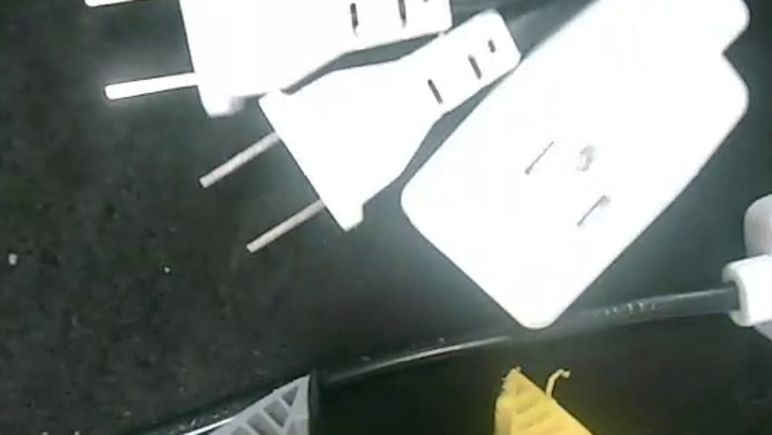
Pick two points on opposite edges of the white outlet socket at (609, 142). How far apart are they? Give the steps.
Actual span ≈ 3.2 cm
Edges: (525, 60), (670, 202)
Span in the image = √((670 − 525)² + (202 − 60)²) = 203 px
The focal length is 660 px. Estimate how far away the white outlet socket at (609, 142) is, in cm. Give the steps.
Distance from the camera = focal length × actual span ÷ span in the image = 660 × 3.2 ÷ 203 = 10.4 cm
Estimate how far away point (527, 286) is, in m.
0.107
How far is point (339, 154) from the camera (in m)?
0.104
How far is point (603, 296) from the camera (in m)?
0.127
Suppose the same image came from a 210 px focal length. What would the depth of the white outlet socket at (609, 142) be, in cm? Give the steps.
Distance from the camera = focal length × actual span ÷ span in the image = 210 × 3.2 ÷ 203 = 3.3 cm
